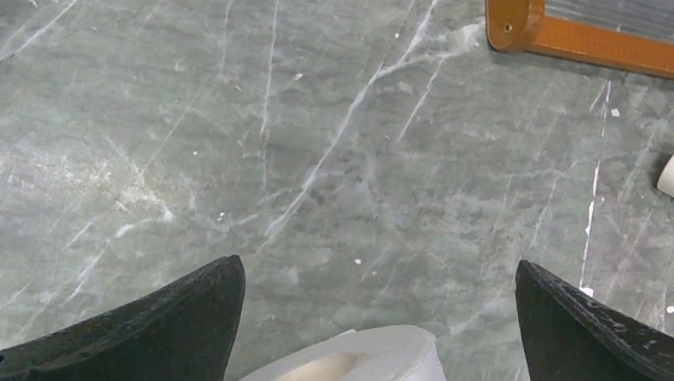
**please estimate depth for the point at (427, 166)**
roughly 11.4 inches

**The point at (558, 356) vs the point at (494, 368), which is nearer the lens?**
the point at (558, 356)

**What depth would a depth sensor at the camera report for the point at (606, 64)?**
roughly 12.4 inches

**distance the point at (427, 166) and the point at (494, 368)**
roughly 4.8 inches

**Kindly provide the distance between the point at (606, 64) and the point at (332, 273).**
roughly 8.6 inches

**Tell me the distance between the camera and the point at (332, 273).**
roughly 10.5 inches

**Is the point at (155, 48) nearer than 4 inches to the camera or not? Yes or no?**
no

